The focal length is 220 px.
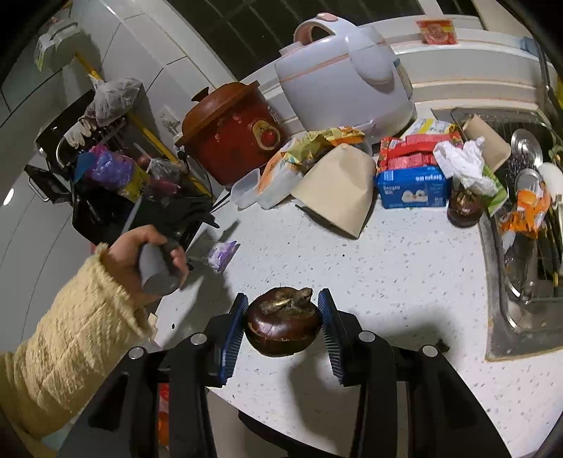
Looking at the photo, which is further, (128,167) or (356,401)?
(128,167)

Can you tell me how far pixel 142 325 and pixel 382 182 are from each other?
285 mm

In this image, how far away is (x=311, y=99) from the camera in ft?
0.83

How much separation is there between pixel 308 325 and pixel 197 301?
0.927 ft

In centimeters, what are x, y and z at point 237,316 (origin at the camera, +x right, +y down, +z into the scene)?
(-2.1, 3.3, 9.3)

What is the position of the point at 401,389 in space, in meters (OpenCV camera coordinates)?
(0.092, 0.114, 0.122)

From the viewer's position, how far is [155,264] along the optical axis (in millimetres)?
173

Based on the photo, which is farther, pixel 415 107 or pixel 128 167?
pixel 128 167

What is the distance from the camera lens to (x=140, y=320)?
6.79 inches

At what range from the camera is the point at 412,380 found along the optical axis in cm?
5.6

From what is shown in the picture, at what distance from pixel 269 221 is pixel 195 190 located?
63.7 cm

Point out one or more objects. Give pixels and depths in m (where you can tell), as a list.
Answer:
- tan paper bag (338,187): 0.223 m
- rice cooker (345,78): 0.207 m
- sink (495,317)
- dark brown mangosteen (283,322): 0.092 m

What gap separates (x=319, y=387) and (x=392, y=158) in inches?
10.12

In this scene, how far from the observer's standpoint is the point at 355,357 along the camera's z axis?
2.65 inches

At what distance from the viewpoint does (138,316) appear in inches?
6.74

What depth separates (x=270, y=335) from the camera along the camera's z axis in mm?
90

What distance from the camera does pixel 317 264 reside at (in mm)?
243

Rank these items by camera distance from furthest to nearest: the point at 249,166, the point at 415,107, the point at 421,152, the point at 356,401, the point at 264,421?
the point at 249,166
the point at 415,107
the point at 421,152
the point at 264,421
the point at 356,401
